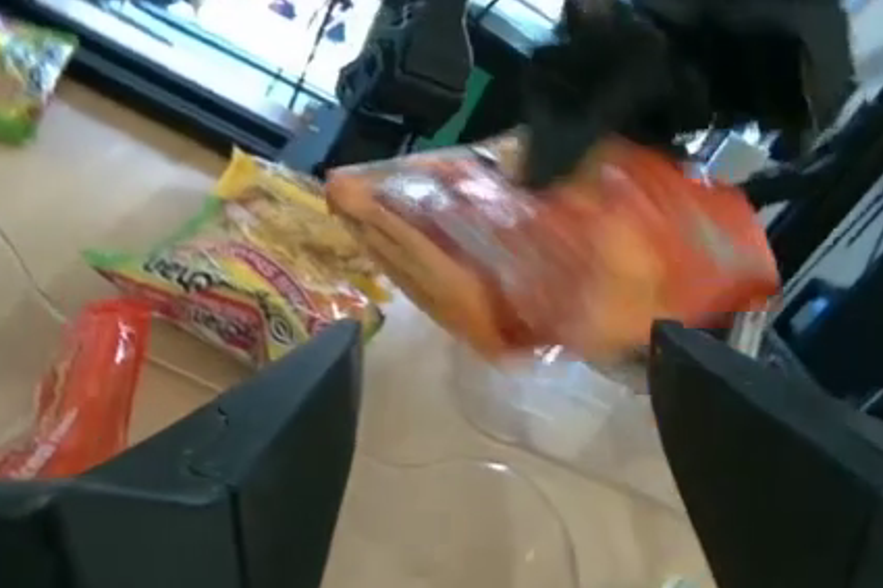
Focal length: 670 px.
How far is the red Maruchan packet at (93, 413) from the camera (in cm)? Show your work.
Physical size ≈ 2.8 cm
Edges: (42, 379), (125, 435)
Size in the image = √((125 - 42)² + (435 - 379)²) = 100 px
Distance from the camera = focal length · physical size / size in the image = 670 · 2.8 / 100 = 18.8 cm
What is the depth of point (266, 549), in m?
0.066
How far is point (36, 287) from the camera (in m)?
0.351
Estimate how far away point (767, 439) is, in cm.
7.3
